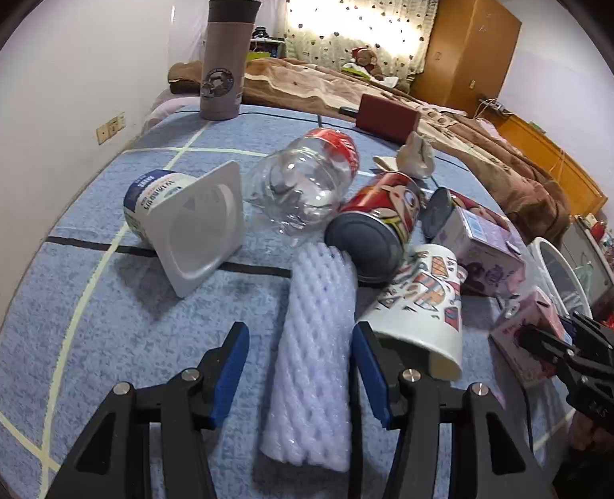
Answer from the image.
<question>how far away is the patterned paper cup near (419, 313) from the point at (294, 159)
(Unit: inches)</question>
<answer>4.4 inches</answer>
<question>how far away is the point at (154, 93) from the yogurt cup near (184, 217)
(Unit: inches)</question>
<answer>65.7 inches</answer>
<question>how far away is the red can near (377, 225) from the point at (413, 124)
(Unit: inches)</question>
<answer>12.4 inches</answer>
